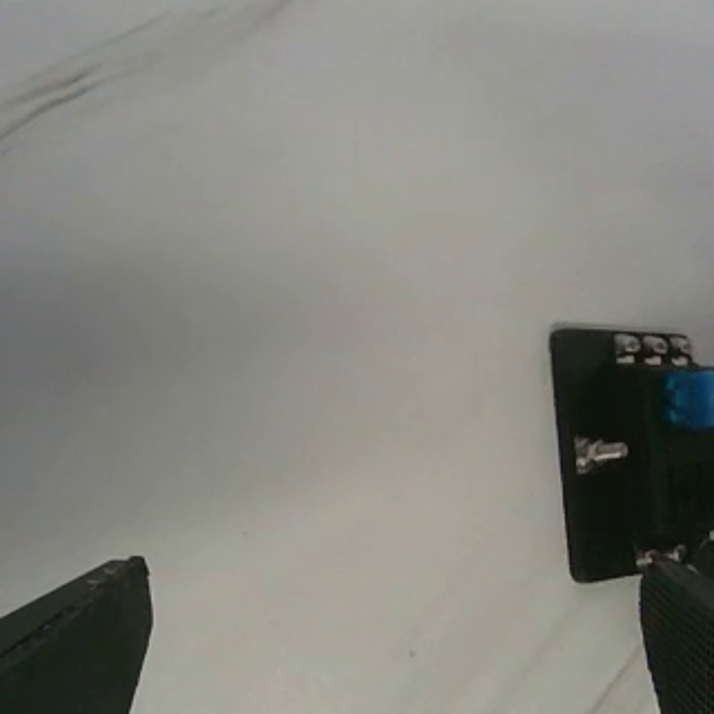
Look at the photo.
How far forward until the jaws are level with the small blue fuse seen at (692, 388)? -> 125 mm.
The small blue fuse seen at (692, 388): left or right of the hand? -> Right.
